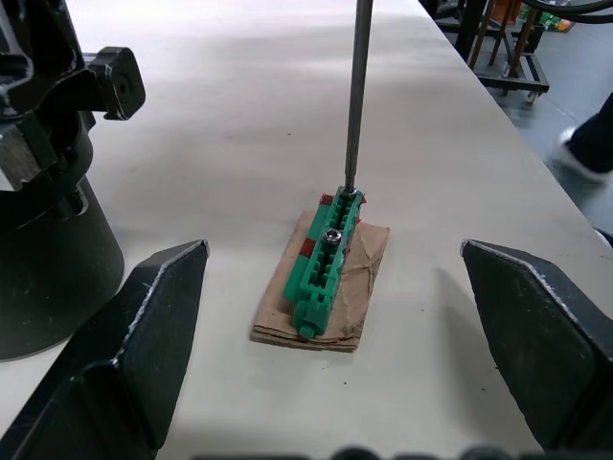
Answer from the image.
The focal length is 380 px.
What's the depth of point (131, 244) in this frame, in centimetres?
Roughly 12.3 centimetres from the viewpoint.

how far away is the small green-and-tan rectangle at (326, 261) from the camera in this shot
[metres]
0.105 metres, roughly.

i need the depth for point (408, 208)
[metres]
I'd say 0.136 metres.

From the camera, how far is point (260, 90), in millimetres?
Point (260, 90) sits about 212 millimetres away.

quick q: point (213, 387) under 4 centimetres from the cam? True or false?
False

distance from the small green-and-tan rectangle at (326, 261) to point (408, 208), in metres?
Approximately 0.047 metres.

